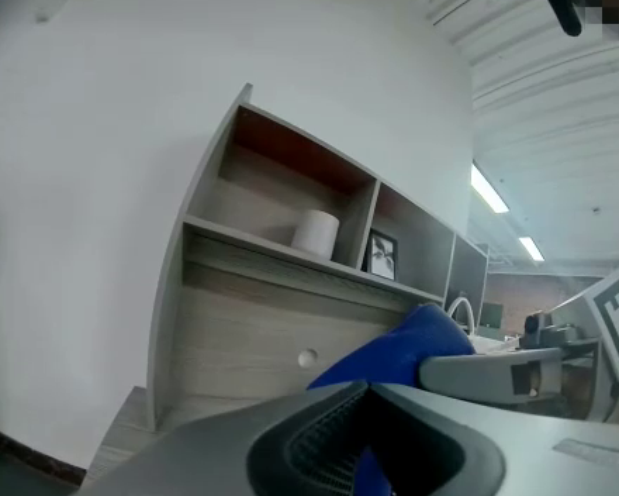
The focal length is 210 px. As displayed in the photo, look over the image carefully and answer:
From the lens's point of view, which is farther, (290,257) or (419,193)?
(419,193)

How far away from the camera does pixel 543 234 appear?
240.3 cm

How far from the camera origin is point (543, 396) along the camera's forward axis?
6.1 cm

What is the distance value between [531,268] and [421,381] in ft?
19.31

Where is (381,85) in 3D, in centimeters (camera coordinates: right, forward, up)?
(24.3, 71.4, 64.9)

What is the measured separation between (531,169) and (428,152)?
93.22 inches

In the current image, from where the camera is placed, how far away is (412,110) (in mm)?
763

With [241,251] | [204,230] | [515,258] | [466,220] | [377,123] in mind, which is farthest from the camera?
[515,258]

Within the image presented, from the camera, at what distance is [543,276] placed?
3.00 m

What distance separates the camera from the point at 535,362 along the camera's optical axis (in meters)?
0.07

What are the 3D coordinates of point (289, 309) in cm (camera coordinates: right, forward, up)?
(-5.1, 49.0, -14.1)

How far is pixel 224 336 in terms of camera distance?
1.426 feet

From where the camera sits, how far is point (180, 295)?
411mm

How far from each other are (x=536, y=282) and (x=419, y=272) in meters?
5.48

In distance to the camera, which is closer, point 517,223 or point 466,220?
point 466,220

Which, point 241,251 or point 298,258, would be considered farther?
point 241,251

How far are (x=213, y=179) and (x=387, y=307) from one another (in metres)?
0.54

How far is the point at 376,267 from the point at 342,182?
0.758ft

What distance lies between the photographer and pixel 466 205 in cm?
84.5

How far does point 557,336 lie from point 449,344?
0.299ft

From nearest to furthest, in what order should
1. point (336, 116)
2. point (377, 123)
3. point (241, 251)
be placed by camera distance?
point (241, 251)
point (336, 116)
point (377, 123)

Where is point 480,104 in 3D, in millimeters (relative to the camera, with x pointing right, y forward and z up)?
(1485, 1436, 1449)

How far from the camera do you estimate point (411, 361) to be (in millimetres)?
122
